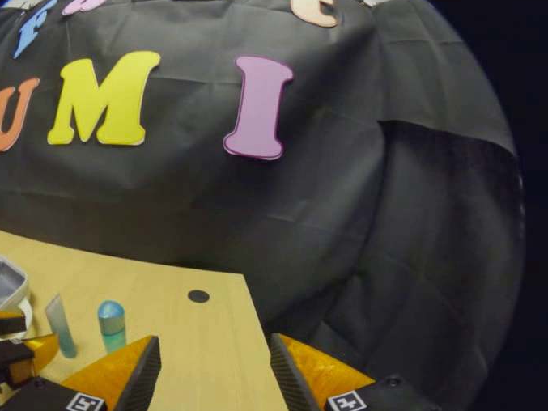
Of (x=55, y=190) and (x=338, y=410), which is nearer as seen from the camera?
(x=338, y=410)

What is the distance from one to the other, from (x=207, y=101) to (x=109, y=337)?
2.106 feet

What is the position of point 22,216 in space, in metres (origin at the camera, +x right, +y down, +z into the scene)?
(-0.746, -0.008, 0.538)

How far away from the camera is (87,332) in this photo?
1.149 ft

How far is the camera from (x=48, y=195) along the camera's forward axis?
580 millimetres

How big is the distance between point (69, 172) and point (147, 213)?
279 mm

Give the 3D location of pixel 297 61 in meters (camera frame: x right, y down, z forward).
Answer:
(0.096, -0.479, 0.677)

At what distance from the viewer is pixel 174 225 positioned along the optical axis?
27.46 inches

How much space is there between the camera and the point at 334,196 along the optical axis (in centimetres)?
79.7

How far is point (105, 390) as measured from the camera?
0.059 meters

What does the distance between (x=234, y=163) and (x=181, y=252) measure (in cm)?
32.4

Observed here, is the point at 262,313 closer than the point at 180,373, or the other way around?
the point at 180,373

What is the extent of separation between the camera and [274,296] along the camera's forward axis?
83.1 centimetres

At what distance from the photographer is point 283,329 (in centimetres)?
88.2

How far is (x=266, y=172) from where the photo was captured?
0.729 metres

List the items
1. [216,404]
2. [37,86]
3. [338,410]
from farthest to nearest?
1. [37,86]
2. [216,404]
3. [338,410]

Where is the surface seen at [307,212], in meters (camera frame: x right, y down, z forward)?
(0.102, 0.020, 0.789)

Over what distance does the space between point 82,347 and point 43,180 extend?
58.2cm

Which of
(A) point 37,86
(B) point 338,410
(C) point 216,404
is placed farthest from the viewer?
(A) point 37,86

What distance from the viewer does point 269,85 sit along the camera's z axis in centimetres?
67.1

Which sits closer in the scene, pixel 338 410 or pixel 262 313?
pixel 338 410

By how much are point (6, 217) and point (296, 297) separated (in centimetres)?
101.7

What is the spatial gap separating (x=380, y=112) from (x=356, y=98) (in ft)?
0.306
